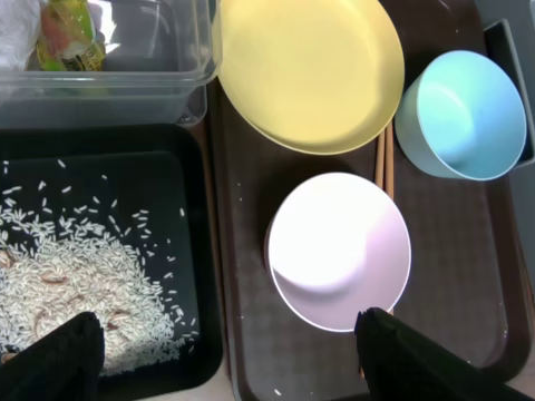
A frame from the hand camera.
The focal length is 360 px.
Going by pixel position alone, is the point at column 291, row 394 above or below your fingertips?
below
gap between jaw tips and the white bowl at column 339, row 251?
25.2 cm
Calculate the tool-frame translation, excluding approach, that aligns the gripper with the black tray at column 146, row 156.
left by 6.5 cm / down by 2.6 cm
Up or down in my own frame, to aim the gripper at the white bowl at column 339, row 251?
down
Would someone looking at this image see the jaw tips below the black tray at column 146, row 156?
yes
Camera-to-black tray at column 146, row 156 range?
29.7 cm
